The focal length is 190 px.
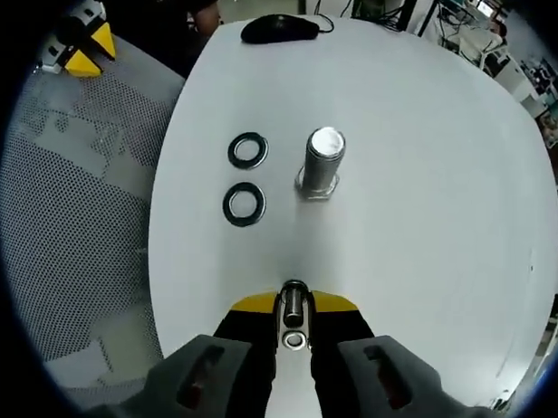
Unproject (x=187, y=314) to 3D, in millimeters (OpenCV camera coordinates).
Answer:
(-84, 95, 140)

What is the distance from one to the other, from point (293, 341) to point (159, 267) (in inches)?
5.37

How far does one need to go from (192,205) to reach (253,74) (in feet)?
0.530

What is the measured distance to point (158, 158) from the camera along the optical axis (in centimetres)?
20.3

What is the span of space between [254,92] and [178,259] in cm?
18.0

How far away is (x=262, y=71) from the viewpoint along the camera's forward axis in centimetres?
18.0

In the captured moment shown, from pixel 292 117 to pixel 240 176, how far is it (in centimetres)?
7.3

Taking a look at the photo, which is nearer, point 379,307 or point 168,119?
point 379,307

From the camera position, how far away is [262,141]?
159 millimetres

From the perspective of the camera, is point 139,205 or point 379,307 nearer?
point 379,307

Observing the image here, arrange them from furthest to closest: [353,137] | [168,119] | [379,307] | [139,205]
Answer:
[168,119]
[139,205]
[353,137]
[379,307]

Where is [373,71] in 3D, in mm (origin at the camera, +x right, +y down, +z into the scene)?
(114, -169, 168)

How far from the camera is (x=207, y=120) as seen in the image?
0.568ft

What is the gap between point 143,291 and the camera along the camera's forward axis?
0.562ft

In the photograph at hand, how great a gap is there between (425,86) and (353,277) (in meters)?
0.261

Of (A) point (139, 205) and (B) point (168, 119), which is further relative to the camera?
(B) point (168, 119)

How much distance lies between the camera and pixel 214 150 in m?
0.165

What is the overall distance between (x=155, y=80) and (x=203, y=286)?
9.88 inches

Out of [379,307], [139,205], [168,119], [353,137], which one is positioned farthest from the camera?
[168,119]

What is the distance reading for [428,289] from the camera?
0.399 feet

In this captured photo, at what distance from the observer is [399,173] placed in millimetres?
143

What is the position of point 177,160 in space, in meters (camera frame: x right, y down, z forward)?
(-0.103, -0.048, 0.168)

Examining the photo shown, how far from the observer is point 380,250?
0.134 metres
